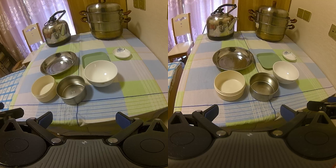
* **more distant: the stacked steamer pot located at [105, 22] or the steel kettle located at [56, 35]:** steel kettle
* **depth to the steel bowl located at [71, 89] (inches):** 15.4
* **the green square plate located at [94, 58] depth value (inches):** 19.9
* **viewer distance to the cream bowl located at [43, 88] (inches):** 17.0
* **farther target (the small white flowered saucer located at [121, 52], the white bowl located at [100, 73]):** small white flowered saucer
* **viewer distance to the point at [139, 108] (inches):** 11.0
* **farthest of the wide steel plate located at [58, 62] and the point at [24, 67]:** point at [24, 67]
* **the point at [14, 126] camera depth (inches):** 2.4
